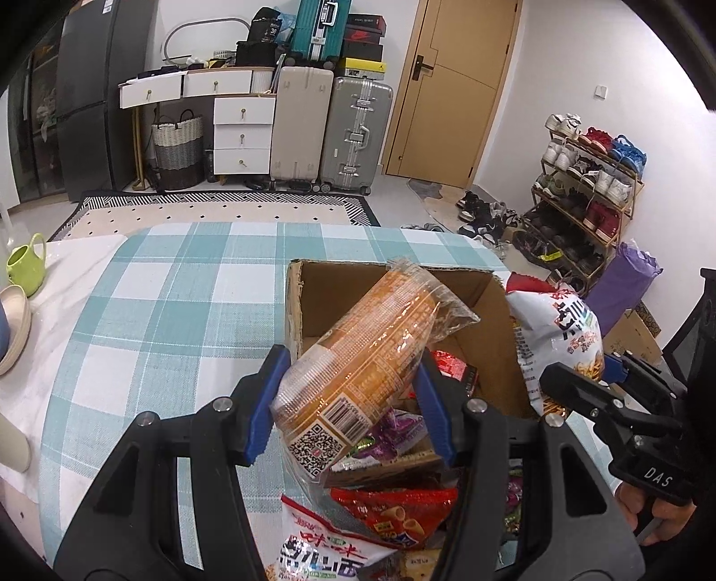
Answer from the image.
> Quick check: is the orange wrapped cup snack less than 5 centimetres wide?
yes
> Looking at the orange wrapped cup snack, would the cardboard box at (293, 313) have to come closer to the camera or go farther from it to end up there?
closer
